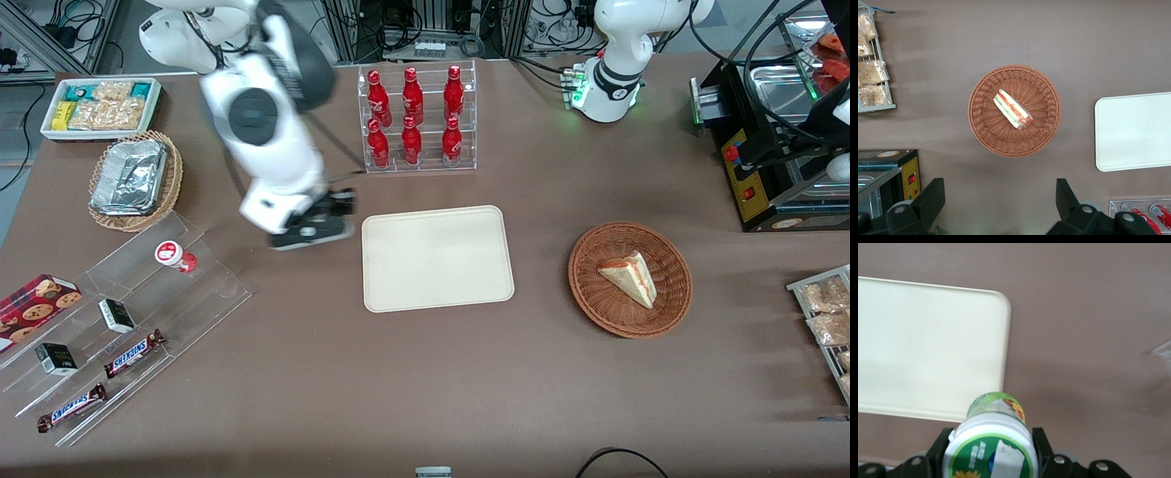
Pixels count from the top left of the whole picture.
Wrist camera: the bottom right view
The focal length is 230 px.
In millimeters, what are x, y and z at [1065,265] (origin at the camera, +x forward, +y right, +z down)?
(424, 95, -176)

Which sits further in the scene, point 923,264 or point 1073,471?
point 923,264

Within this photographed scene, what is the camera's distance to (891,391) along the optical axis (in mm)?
466

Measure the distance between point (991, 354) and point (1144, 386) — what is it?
1.051 ft

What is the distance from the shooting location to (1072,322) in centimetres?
44.7

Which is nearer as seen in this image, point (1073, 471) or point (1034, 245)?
point (1073, 471)

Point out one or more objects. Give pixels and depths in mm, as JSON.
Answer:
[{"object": "green gum", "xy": [992, 459], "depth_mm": 121}, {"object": "tray", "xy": [904, 344], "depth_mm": 447}, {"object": "brown desk", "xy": [1101, 284], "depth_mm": 433}]

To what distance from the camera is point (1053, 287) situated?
432mm

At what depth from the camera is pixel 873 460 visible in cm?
50.0

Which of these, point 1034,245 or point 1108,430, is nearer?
point 1034,245

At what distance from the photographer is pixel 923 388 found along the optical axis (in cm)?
46.6

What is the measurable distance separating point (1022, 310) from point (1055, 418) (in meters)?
0.235

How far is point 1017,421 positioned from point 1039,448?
0.021m

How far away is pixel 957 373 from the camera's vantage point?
46.1cm

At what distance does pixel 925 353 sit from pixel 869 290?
15.9cm

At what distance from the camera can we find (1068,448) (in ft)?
1.658

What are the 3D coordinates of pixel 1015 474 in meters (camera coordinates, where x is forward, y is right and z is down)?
(0.122, 0.000, 0.060)

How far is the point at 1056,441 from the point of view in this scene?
0.501m
